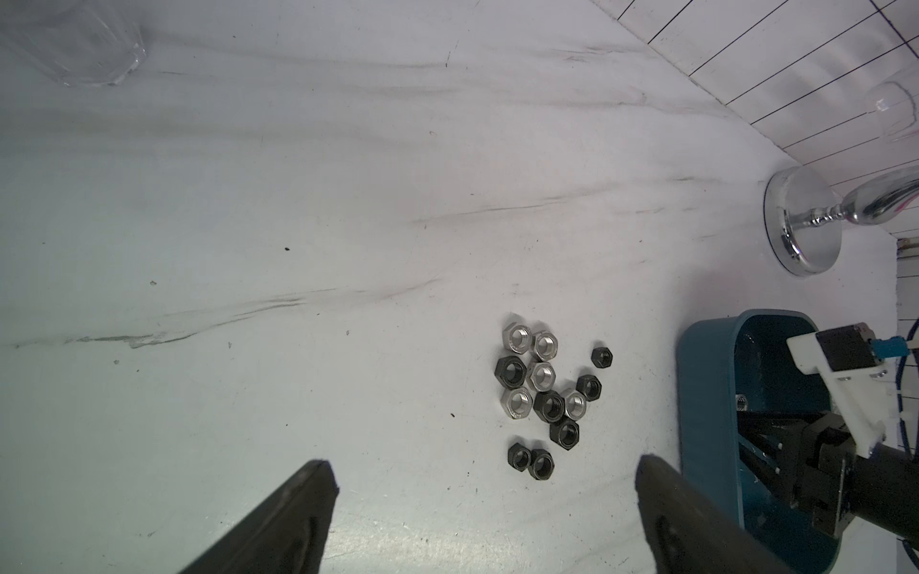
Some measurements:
Question: Along the tool's pointing axis, how far past the tip is the shiny hexagonal nut seen at x=515, y=401?
Answer: 14.5 cm

Question: what depth is the black nut seen at x=512, y=369 at
Answer: 28.0 cm

Question: What lateral correction lines the TCP up with the shiny hexagonal nut seen at x=515, y=401?
Answer: Right 3.8 cm

Question: so is the black nut seen at x=512, y=369 left of the tool tip or what
Reply YES or NO.
Answer: NO

